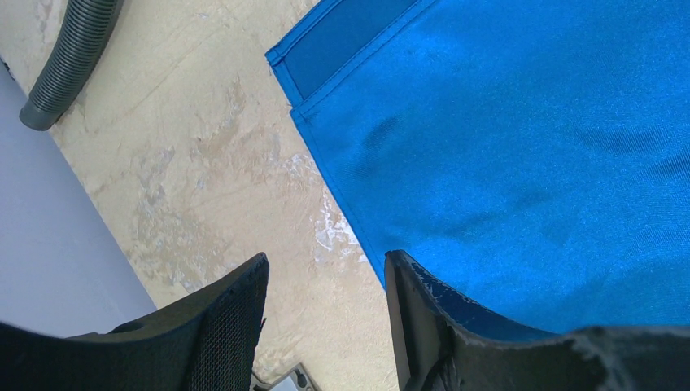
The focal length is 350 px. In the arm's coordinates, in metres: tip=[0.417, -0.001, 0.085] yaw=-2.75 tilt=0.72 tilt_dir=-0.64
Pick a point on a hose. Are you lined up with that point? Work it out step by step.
Hose: at (69, 57)
Where the gripper would land if it went straight down: (385, 216)
Error right in the picture ≈ -0.235 m
Error up in the picture ≈ 0.100 m
Picture right, in the arm's axes = (cos(yaw), sin(yaw)) = (cos(-2.75), sin(-2.75)) = (-0.924, -0.382)
Picture up, in the arm's axes = (-sin(yaw), cos(yaw)) = (0.382, -0.924)
Move = error right × picture right + error up × picture up = -0.235 × (-0.924, -0.382) + 0.100 × (0.382, -0.924) = (0.255, -0.003) m
New position = tip + move = (0.417, -0.001) + (0.255, -0.003) = (0.672, -0.004) m
Length of the move = √(0.255² + (-0.003)²) = 0.255 m
Lined up (within 0.02 m)? 0.255 ≥ 0.02, so no
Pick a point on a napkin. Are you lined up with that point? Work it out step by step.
Napkin: at (521, 138)
Where the gripper would land if it went straight down: (385, 216)
Error right in the picture ≈ 0.070 m
Error up in the picture ≈ 0.048 m
Picture right, in the arm's axes = (cos(yaw), sin(yaw)) = (cos(-2.75), sin(-2.75)) = (-0.924, -0.382)
Picture up, in the arm's axes = (-sin(yaw), cos(yaw)) = (0.382, -0.924)
Move = error right × picture right + error up × picture up = 0.070 × (-0.924, -0.382) + 0.048 × (0.382, -0.924) = (-0.046, -0.071) m
New position = tip + move = (0.417, -0.001) + (-0.046, -0.071) = (0.371, -0.072) m
Length of the move = √((-0.046)² + (-0.071)²) = 0.085 m
Lined up (within 0.02 m)? 0.085 ≥ 0.02, so no
